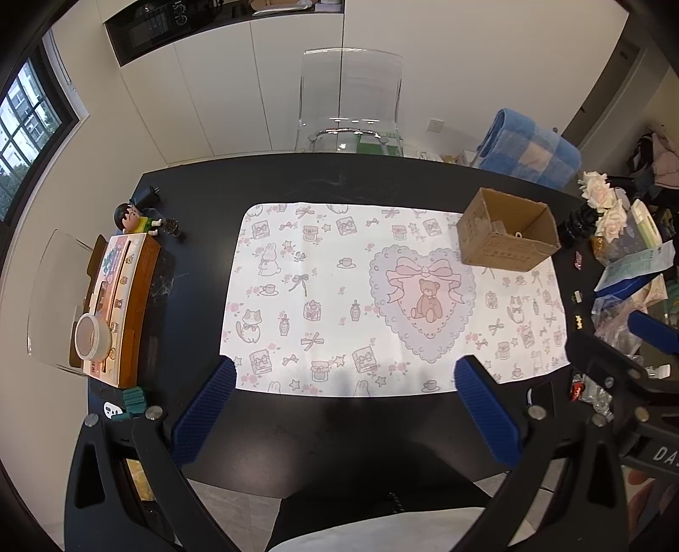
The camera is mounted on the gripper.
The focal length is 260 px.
Prompt: If I'm looking through this camera, how far away is pixel (x=491, y=437)?
A. 0.287 m
B. 0.072 m
C. 0.143 m
D. 0.036 m
Response: B

Prompt: Which sits closer to the camera, pixel (x=147, y=385) or pixel (x=325, y=143), in this frame?
A. pixel (x=325, y=143)
B. pixel (x=147, y=385)
Response: B

Prompt: At what distance from the camera does pixel (x=185, y=381) appear?
A. 0.794 m
B. 0.385 m
Response: B

Prompt: Taking 0.5 m as the threshold, is pixel (x=456, y=80) beyond it from the camera?
A. No
B. Yes
Response: B

Prompt: Pixel (x=275, y=298) is how far from the camera?
A. 0.459 m
B. 0.691 m
C. 1.040 m
Response: A

Prompt: Estimate the camera's range to pixel (x=466, y=148).
A. 1.238 m
B. 2.340 m
Response: A

